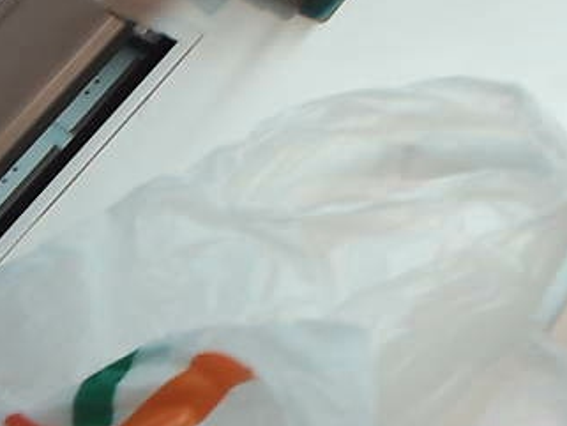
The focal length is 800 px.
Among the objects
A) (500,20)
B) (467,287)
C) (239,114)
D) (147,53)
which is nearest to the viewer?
(467,287)

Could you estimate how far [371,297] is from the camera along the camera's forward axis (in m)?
0.269

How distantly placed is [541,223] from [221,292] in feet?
0.420

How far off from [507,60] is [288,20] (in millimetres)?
147

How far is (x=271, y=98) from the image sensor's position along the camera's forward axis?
0.426 metres

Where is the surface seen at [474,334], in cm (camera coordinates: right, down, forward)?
(6.3, 4.0, 26.1)

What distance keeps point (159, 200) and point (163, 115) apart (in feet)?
0.362

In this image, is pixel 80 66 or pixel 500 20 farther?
pixel 80 66

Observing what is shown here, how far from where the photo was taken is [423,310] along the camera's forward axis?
26.0 centimetres

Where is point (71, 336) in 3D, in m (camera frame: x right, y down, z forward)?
(-0.086, 0.050, 0.348)

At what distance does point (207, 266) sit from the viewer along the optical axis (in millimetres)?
331

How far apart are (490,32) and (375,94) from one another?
0.083m

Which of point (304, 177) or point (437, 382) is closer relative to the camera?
point (437, 382)

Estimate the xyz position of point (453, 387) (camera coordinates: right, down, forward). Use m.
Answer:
(0.056, 0.058, 0.264)

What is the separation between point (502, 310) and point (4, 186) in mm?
352

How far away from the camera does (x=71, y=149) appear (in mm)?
496

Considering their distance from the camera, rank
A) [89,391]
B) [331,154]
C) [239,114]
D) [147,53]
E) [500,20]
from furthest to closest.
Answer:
1. [147,53]
2. [239,114]
3. [500,20]
4. [331,154]
5. [89,391]

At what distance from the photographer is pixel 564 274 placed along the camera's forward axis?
28.5 cm

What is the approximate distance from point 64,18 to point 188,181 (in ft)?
0.754

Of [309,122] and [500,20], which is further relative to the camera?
[500,20]

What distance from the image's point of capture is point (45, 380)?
33.5cm

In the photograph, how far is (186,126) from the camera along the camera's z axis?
0.449m

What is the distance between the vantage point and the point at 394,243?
11.00 inches
